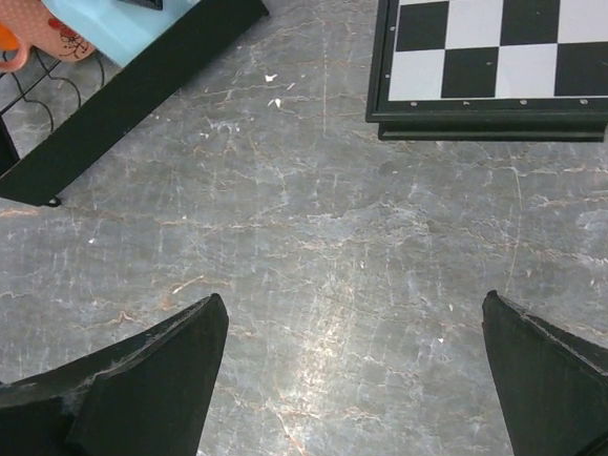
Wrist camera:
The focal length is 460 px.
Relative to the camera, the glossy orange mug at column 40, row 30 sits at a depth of 38.6 cm.
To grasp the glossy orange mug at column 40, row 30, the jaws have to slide left.
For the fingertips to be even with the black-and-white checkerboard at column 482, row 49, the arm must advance 21.2 cm.
